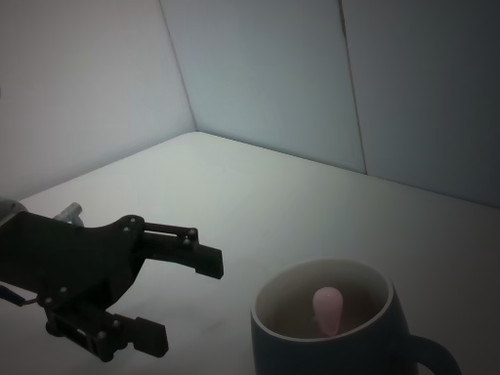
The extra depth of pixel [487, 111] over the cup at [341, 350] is 0.205m.
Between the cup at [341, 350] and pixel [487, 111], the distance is 0.297m.
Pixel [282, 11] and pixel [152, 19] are 0.313m apart.
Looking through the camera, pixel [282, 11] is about 0.662m away.
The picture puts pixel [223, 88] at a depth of 0.854m.
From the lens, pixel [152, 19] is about 0.907m away.
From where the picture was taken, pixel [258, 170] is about 0.763m away.
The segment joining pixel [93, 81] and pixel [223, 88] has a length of 0.199m.
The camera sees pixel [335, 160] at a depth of 0.717m.
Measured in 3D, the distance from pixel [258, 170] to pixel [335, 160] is 0.103m.
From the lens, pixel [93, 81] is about 0.885m away.
